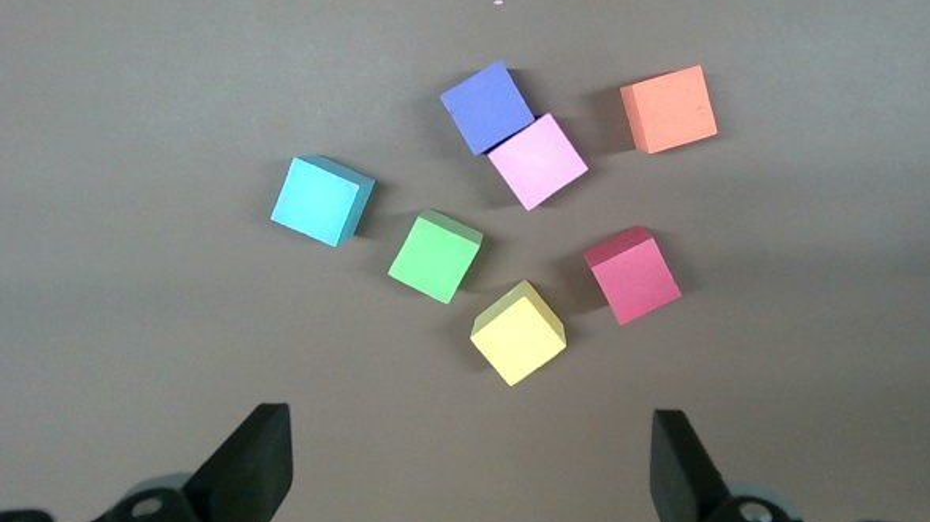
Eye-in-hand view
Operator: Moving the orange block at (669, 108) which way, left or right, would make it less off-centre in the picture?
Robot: Left.
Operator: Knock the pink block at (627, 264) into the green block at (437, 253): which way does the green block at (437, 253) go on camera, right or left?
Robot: Left.
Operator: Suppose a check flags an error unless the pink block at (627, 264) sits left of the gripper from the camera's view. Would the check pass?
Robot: No.
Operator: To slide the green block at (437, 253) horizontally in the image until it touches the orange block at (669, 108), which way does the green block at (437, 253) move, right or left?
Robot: Right.
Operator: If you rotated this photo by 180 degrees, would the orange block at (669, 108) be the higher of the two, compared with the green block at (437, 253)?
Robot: No.
